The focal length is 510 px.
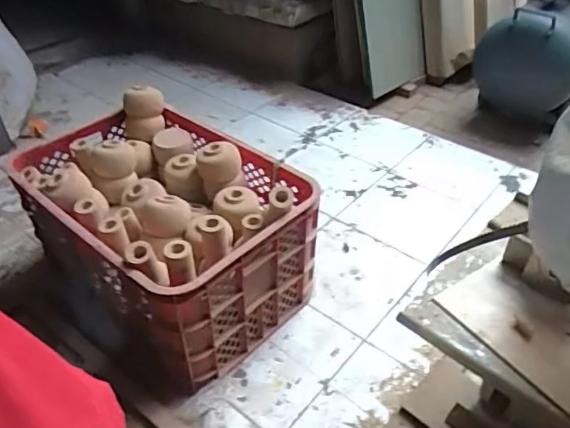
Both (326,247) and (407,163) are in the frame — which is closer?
(326,247)

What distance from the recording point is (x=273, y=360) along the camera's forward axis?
1.100 m

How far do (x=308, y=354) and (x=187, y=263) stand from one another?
402mm

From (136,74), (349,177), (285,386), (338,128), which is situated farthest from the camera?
(136,74)

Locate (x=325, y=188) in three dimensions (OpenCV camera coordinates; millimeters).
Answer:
(127, -79, 1587)

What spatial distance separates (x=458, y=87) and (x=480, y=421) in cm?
151.8

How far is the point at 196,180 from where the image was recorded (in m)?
1.165

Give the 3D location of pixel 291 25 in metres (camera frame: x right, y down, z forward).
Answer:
(0.025, -0.778, 2.108)

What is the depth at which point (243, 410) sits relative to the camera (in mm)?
1008

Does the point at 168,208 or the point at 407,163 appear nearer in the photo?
the point at 168,208

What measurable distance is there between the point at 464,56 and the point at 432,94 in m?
0.191

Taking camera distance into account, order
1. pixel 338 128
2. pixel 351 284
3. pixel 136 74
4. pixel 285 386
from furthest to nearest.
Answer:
pixel 136 74, pixel 338 128, pixel 351 284, pixel 285 386

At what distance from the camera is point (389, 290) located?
1236 mm

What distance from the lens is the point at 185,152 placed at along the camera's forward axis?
48.37 inches

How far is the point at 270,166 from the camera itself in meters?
1.159

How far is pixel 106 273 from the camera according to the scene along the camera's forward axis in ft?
3.276

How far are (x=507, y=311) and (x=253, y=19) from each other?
1927 millimetres

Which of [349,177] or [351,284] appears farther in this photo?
[349,177]

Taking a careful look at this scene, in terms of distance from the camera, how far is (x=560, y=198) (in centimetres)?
53.3

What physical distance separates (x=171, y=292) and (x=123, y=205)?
36.1cm

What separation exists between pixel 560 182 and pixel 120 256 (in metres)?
0.698

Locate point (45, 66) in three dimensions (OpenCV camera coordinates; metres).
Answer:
(-1.106, -0.680, 2.365)

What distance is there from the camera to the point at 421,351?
1.105 metres
